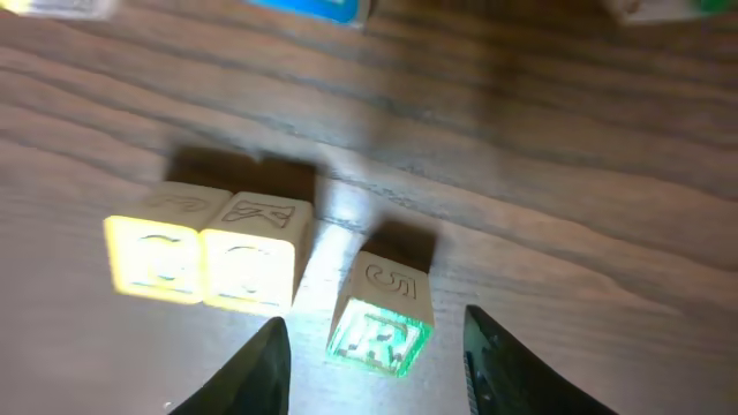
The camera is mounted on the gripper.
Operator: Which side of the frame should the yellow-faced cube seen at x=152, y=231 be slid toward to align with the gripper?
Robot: right
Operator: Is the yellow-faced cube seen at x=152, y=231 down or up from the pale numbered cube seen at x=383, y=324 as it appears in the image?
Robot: up
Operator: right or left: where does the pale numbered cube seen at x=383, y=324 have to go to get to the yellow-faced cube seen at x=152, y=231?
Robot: left
